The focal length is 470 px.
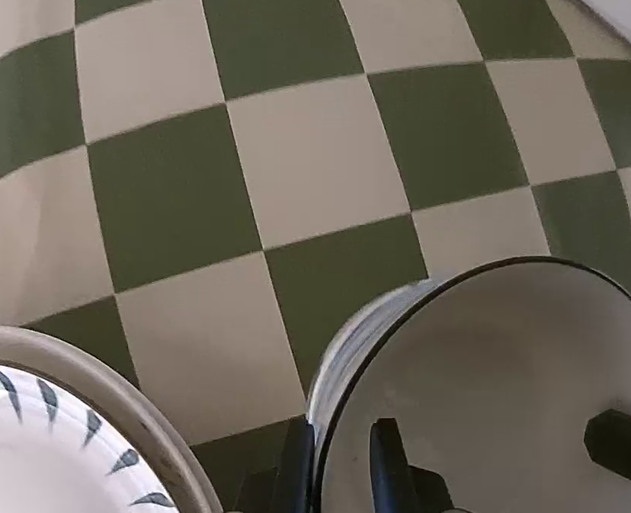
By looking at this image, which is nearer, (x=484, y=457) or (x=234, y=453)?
(x=484, y=457)

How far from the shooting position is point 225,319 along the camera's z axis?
0.234 m

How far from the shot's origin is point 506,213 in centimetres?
25.9

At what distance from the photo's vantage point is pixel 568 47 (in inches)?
11.07

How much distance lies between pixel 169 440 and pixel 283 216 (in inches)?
4.90

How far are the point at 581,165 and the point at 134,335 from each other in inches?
11.43

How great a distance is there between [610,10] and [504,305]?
0.301 m

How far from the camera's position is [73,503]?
0.630 ft

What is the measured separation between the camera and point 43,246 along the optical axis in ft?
0.739

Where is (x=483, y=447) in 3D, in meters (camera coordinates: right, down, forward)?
(0.061, 0.069, 0.152)

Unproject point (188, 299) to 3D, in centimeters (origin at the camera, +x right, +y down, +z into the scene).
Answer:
(-6.5, 2.1, 23.2)

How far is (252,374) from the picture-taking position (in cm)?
23.2

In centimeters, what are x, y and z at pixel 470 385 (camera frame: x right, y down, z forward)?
(5.4, 4.5, 15.3)

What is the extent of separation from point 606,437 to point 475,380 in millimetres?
52

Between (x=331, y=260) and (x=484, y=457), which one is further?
(x=331, y=260)

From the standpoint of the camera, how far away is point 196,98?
24.4 cm

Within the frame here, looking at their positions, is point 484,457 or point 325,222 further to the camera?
point 325,222

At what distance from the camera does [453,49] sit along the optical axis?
26.7 cm

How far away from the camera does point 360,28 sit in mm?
261

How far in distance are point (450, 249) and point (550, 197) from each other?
0.263 feet

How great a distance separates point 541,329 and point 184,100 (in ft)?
0.692
